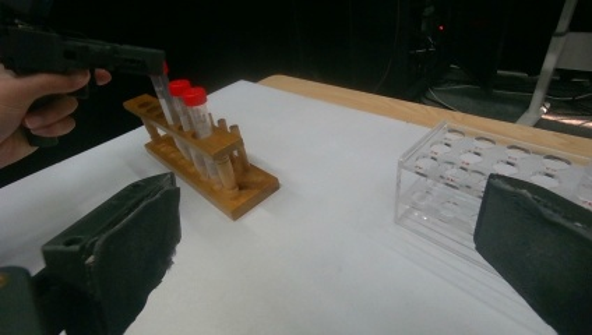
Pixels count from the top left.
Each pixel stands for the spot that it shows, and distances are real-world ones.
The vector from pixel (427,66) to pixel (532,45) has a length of 60.1cm.
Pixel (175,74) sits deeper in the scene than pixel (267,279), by 85.9cm.
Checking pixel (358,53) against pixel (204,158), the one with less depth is pixel (204,158).
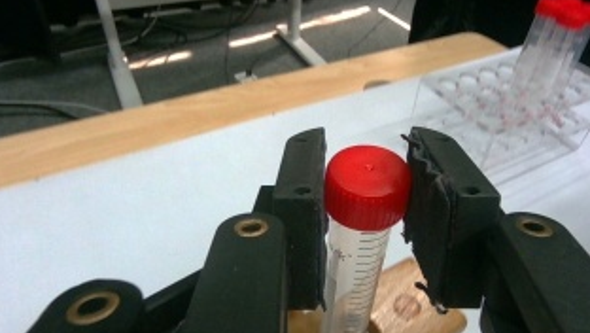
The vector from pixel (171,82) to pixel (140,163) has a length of 134.7cm.
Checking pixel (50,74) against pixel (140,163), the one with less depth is pixel (140,163).
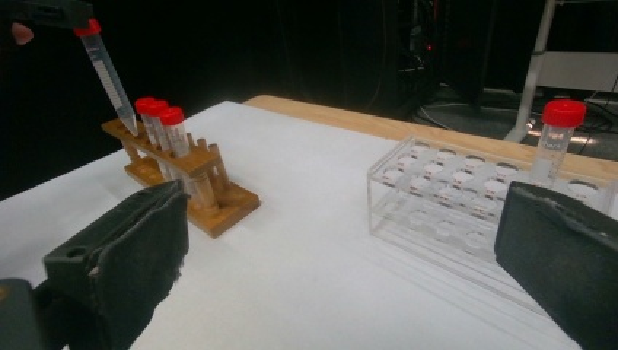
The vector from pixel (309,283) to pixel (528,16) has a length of 210.8cm.
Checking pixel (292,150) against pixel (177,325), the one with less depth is pixel (177,325).
